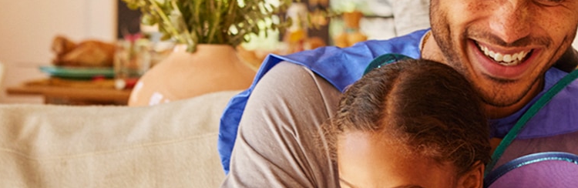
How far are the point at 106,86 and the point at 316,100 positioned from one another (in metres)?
1.89

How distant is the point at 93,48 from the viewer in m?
3.27

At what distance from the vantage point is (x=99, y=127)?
1588 millimetres

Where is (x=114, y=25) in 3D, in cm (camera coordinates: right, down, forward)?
(-97, -39, 601)

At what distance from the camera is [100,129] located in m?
1.58

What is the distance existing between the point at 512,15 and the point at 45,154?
2.42 feet

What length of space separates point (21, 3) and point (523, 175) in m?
5.19

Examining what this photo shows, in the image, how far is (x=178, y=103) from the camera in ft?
5.30

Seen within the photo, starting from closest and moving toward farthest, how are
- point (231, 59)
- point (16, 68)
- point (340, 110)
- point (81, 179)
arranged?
point (340, 110) → point (81, 179) → point (231, 59) → point (16, 68)

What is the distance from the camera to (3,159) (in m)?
1.53

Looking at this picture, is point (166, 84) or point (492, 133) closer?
point (492, 133)

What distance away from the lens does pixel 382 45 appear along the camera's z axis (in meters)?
1.28

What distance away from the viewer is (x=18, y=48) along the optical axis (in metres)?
6.10

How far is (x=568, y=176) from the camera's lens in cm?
115

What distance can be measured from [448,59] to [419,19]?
420mm

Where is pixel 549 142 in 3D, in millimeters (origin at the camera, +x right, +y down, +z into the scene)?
(277, 53, 1210)

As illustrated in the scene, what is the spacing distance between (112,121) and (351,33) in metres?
2.13

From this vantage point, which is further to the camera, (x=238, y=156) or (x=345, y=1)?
(x=345, y=1)

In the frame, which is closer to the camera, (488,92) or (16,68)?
(488,92)

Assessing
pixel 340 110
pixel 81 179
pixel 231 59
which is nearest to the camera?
pixel 340 110

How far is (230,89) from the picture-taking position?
5.74ft

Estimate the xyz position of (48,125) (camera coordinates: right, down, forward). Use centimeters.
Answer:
(-36, 5, 159)

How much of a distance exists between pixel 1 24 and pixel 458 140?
5.37m
